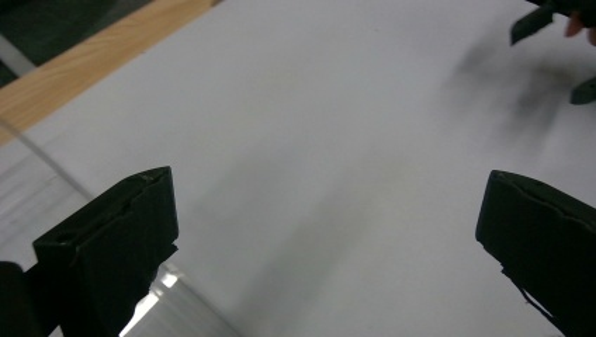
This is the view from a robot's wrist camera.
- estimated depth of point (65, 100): 31 cm
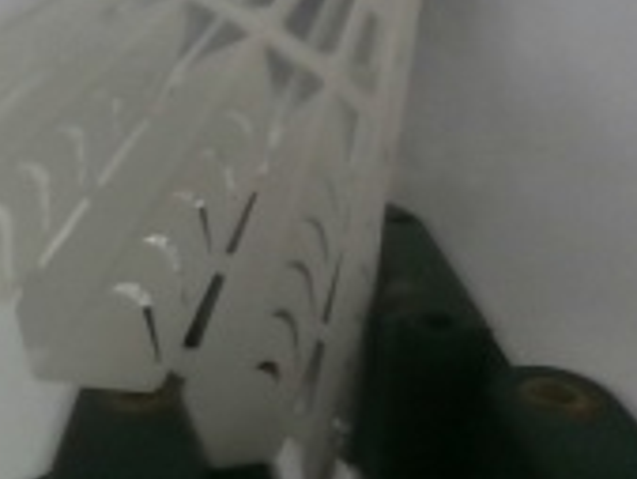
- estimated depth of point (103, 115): 7 cm
